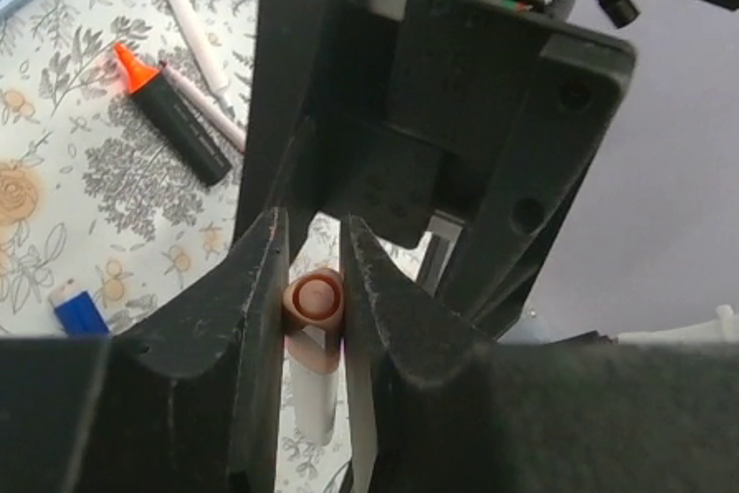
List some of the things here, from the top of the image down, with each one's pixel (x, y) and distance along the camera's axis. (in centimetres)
- black and orange marker: [149, 90]; 37.5 cm
- blue marker: [75, 308]; 28.3 cm

